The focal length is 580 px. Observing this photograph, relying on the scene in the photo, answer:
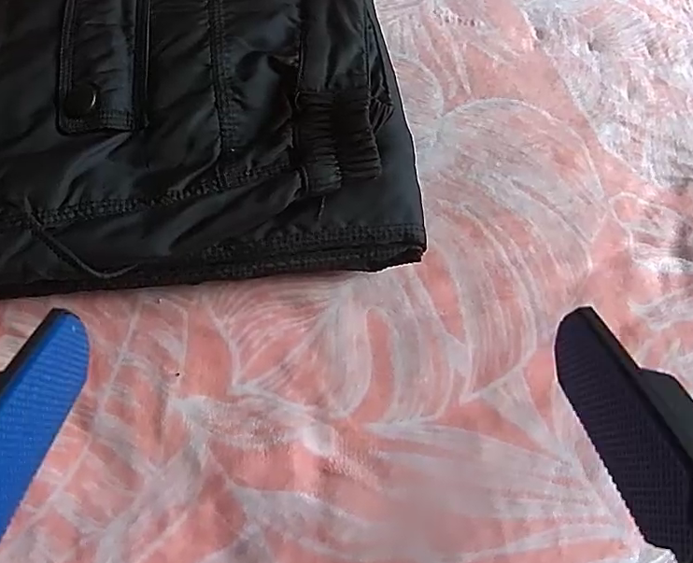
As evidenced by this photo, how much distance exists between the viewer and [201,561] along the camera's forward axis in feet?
0.798

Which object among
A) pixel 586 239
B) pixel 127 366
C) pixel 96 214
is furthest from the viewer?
pixel 586 239

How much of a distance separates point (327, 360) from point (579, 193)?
0.188 m

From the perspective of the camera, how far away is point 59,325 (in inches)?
4.17

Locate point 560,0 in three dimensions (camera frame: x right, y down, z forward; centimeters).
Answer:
(18.7, -23.0, 42.2)

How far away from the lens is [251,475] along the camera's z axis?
0.874 ft

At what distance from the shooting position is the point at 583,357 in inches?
4.19

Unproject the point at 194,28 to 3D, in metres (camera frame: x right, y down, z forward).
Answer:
(-0.081, -0.132, 0.275)

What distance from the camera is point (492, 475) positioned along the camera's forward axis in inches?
10.55

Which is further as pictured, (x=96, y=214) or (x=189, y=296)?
(x=189, y=296)

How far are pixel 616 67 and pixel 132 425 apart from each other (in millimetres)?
416

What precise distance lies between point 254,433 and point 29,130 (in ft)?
0.634

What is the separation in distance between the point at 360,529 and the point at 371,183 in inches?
6.66

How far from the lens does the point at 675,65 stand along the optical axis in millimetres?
400

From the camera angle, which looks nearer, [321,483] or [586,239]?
[321,483]

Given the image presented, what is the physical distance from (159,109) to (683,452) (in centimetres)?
26.8

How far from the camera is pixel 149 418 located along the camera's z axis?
0.906 feet

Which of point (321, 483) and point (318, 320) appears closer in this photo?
point (321, 483)

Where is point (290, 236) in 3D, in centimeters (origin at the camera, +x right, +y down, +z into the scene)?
(-2.7, -2.1, 27.6)

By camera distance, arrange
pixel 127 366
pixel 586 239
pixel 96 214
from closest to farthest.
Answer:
1. pixel 96 214
2. pixel 127 366
3. pixel 586 239

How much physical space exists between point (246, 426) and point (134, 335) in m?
0.078

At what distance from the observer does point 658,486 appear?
76mm

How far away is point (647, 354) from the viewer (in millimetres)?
296
